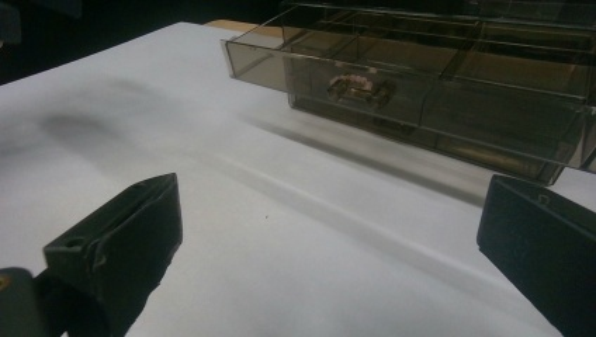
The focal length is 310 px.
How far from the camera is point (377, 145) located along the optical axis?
10.57 inches

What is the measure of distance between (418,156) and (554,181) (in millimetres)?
92

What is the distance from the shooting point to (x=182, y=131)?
31.2 cm

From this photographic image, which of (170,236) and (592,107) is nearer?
(170,236)

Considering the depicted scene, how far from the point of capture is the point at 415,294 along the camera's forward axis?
167 millimetres

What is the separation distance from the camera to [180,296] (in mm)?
177

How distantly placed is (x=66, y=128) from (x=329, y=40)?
0.302m

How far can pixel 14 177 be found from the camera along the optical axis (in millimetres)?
277

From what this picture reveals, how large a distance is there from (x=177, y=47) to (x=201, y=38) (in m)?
0.045

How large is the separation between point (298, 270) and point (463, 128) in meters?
0.121

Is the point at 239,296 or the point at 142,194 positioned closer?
the point at 142,194

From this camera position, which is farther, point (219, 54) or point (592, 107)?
point (219, 54)

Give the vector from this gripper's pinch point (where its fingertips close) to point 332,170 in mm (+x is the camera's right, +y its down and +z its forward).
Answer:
(19, -5, 136)

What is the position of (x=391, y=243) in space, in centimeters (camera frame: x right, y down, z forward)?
(5.9, 4.8, 19.2)

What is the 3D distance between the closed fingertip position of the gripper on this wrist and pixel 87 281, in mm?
75

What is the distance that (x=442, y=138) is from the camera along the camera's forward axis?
0.794 ft

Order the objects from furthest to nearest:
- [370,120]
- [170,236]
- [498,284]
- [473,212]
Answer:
[370,120] > [473,212] > [498,284] > [170,236]

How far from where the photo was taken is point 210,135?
0.991 feet

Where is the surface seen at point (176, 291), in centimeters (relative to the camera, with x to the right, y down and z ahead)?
(-7.2, 7.3, 18.0)

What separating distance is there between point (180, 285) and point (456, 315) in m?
0.154

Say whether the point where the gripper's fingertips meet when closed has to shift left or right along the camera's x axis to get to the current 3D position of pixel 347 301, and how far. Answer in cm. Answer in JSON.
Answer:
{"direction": "right", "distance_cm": 1.9}

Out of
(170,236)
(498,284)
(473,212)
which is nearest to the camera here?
(170,236)

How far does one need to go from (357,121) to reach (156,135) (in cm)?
20.1

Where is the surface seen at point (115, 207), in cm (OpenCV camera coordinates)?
(-4.1, 0.9, 6.9)

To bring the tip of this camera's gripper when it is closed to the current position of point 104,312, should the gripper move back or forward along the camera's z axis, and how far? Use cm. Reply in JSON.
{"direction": "back", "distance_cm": 5.4}

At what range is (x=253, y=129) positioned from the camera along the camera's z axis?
30.3 cm

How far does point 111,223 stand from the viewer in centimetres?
6.3
